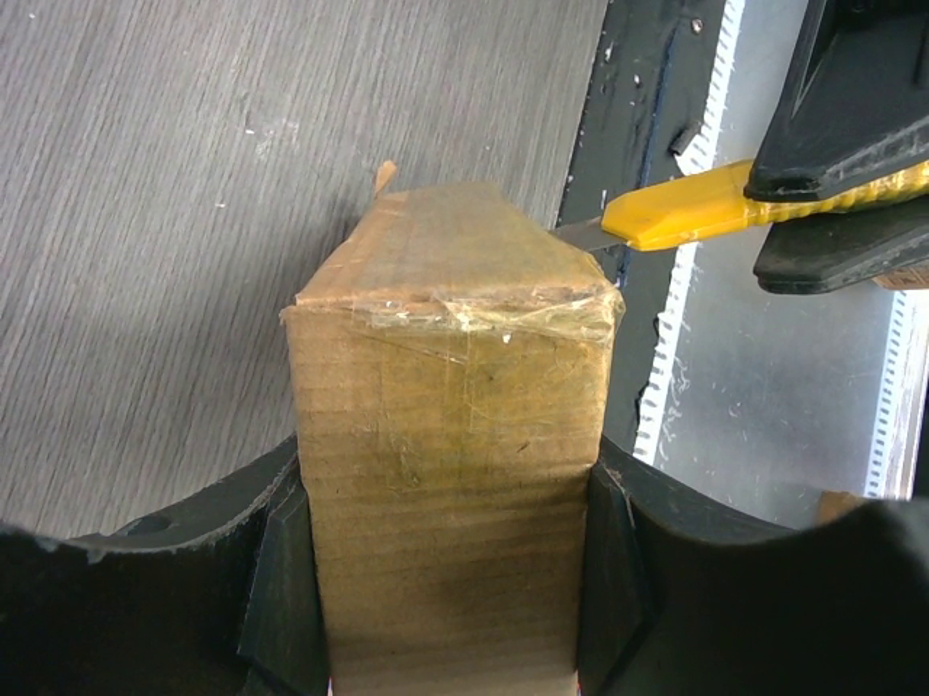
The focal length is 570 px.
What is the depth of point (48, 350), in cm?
20.4
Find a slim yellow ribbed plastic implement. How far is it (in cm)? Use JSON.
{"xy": [701, 206], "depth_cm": 11.5}
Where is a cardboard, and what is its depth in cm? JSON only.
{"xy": [450, 337], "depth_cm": 8.7}
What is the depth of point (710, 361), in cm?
42.1
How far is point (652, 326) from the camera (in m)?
0.38
